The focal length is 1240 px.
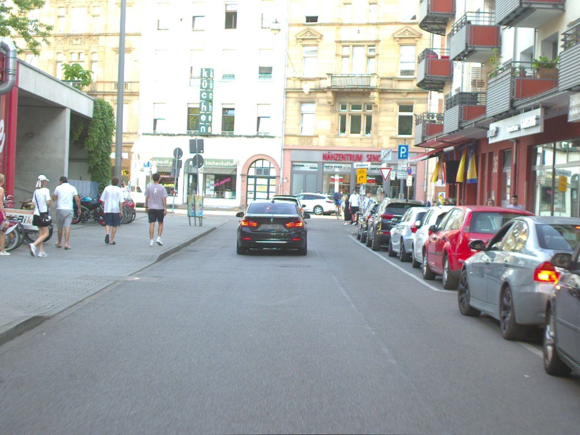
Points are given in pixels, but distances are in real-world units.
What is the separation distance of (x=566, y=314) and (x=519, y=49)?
108ft

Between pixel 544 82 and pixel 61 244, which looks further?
pixel 544 82

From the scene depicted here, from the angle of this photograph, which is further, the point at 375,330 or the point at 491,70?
the point at 491,70

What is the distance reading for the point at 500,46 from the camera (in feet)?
144

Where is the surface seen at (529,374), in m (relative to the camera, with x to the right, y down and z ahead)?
(2.13, 1.39, 11.07)

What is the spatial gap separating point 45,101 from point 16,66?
35.9ft

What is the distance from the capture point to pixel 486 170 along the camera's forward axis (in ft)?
160

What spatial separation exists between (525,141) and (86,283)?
23.2 m

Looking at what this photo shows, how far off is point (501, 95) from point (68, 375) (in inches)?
1114

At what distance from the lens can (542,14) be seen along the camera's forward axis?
3504 cm

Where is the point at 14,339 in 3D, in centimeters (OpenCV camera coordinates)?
(-279, 122, 1262)

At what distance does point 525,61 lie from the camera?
40929mm

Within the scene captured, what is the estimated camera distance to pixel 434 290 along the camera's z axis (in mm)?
21139

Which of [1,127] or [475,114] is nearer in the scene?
[1,127]

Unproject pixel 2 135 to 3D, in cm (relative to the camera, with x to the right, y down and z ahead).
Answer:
(-781, -222, 3389)

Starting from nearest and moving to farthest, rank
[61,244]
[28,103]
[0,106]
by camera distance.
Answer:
[61,244] → [0,106] → [28,103]

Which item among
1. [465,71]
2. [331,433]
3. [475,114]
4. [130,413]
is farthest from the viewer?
[465,71]

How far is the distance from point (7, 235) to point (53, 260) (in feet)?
6.56

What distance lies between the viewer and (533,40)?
3988cm

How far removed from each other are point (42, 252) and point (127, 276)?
6585 mm

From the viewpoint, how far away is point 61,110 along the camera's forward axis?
45043 millimetres

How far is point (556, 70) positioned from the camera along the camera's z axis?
34.1 metres

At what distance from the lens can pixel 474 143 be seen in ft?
167
